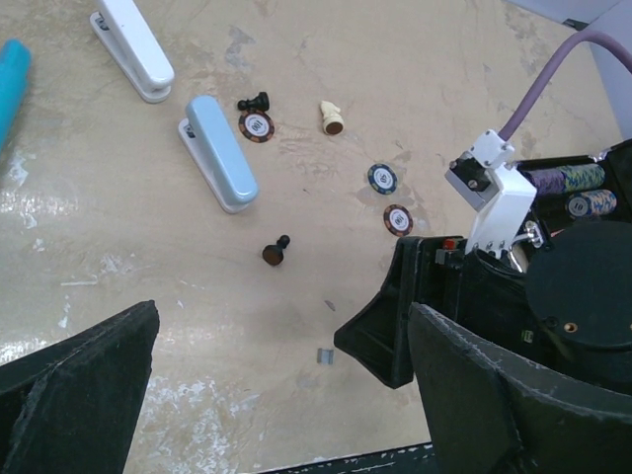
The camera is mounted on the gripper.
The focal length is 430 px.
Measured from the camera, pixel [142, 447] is 319 millimeters away.
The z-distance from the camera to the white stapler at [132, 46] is 374 millimeters.
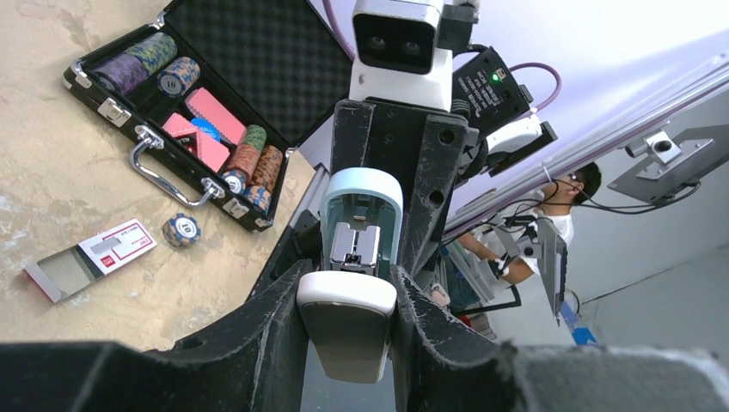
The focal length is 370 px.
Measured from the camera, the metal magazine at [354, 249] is 127 millimeters away.
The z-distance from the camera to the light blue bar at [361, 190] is 123 millimeters.
